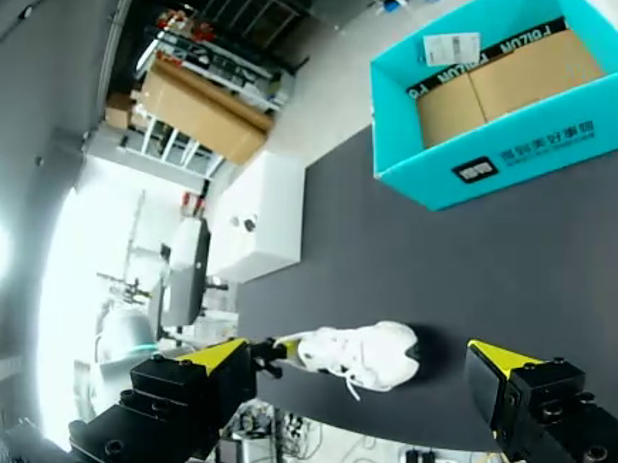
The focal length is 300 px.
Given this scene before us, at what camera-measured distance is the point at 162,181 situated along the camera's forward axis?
4787 millimetres

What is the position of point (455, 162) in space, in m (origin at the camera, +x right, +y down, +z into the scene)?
(0.192, -0.094, 0.359)

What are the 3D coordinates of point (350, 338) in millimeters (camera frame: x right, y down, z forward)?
(62, 170, 451)

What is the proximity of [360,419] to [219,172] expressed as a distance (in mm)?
4920

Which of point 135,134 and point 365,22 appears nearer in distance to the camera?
point 365,22

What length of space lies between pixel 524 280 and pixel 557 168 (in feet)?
0.580

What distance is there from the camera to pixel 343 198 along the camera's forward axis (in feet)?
2.391

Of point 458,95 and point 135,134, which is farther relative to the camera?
point 135,134

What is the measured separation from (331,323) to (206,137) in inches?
142.16

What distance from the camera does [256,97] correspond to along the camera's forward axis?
3.386 metres

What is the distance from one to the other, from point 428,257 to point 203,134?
12.268ft

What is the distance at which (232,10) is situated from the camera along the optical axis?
4.171m

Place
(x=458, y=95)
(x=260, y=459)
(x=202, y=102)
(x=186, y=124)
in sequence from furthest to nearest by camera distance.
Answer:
(x=186, y=124), (x=202, y=102), (x=260, y=459), (x=458, y=95)

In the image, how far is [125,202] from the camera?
4224 millimetres

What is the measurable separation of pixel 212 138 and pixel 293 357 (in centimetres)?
366.6

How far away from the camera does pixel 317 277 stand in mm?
728

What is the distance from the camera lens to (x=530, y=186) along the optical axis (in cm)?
35.9

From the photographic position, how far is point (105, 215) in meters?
3.957

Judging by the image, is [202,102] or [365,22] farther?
[202,102]

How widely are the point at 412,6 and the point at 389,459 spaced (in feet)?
10.836

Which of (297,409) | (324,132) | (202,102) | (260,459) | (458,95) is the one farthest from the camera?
(202,102)

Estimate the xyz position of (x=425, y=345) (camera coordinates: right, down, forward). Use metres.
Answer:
(0.187, 0.190, 0.442)

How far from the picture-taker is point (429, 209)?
0.490 meters
